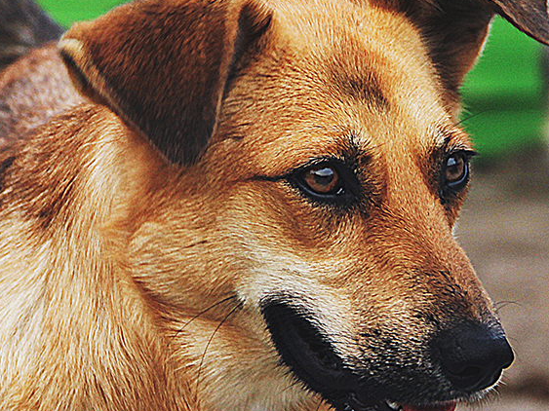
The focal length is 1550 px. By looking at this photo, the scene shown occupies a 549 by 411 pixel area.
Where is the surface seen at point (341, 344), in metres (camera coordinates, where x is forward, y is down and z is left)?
(1.98, 0.18, -0.09)

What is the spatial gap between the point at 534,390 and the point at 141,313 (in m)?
3.34

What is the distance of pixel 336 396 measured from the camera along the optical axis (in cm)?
203

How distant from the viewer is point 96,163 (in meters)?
2.17

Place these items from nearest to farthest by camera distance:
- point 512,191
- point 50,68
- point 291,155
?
point 291,155
point 50,68
point 512,191

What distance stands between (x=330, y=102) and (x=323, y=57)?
8 centimetres

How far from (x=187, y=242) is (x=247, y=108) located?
197 millimetres

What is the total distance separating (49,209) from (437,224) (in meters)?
0.57

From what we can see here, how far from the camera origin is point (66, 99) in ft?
9.01

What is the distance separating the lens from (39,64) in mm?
2965

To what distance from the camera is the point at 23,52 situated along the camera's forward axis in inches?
128

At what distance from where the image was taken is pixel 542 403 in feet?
16.9

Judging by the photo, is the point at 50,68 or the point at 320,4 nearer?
the point at 320,4

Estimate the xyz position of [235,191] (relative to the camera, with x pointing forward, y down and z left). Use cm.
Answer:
(205, -2, 5)

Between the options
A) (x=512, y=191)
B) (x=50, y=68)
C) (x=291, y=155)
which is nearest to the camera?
(x=291, y=155)

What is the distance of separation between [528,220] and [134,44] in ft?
16.8

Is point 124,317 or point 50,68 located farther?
point 50,68

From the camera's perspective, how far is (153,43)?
6.60 feet

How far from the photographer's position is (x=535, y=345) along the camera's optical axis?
557 cm

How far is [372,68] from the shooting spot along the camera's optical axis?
211cm

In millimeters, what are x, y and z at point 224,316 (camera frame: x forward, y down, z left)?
(2079, 147, 66)

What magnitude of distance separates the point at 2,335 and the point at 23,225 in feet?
0.58
